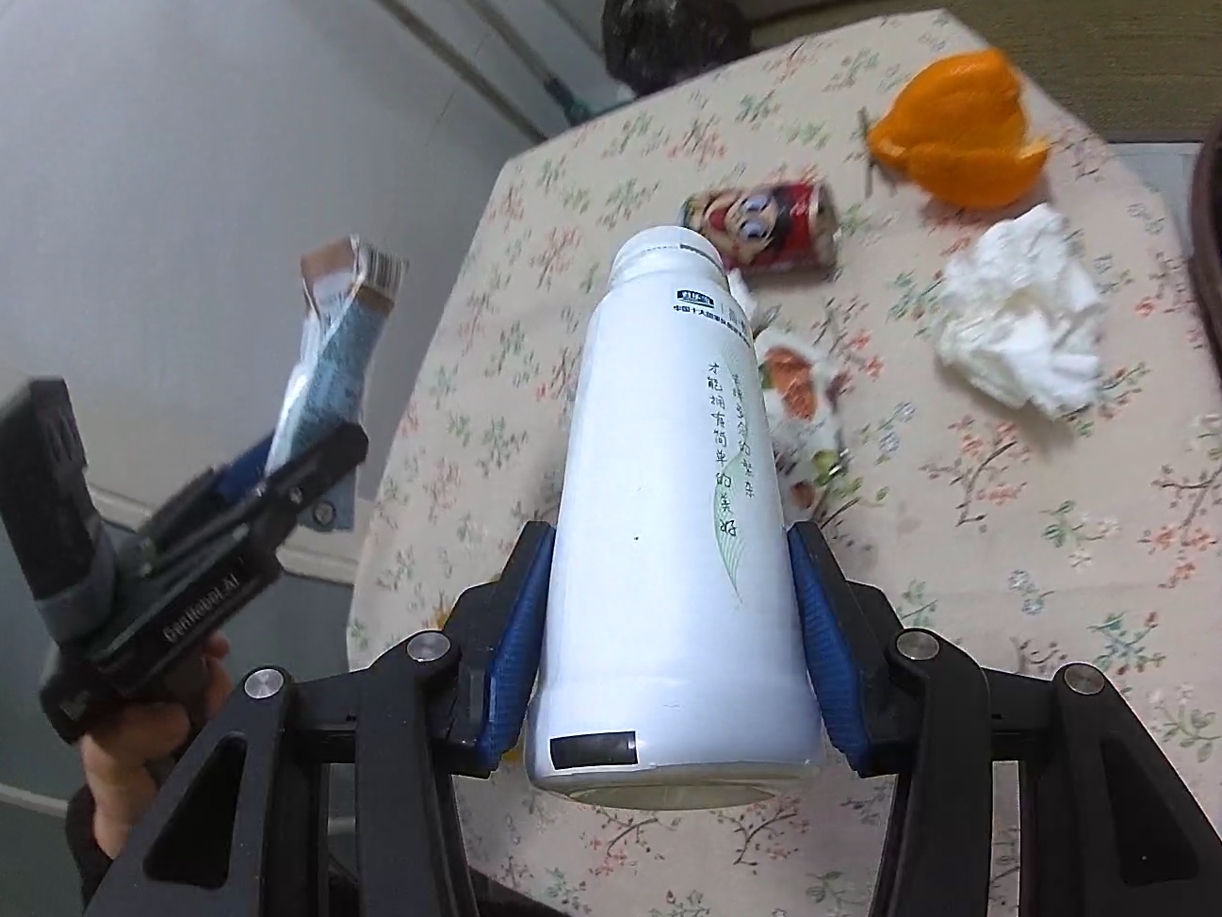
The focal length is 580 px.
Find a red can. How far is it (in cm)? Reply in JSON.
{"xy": [782, 224], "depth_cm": 30.8}
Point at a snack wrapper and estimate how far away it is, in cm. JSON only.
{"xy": [352, 284], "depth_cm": 19.4}
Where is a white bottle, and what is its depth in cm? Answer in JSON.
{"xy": [672, 696], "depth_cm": 7.4}
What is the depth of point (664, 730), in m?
0.07
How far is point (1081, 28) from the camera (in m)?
0.54
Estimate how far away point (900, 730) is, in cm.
6.2
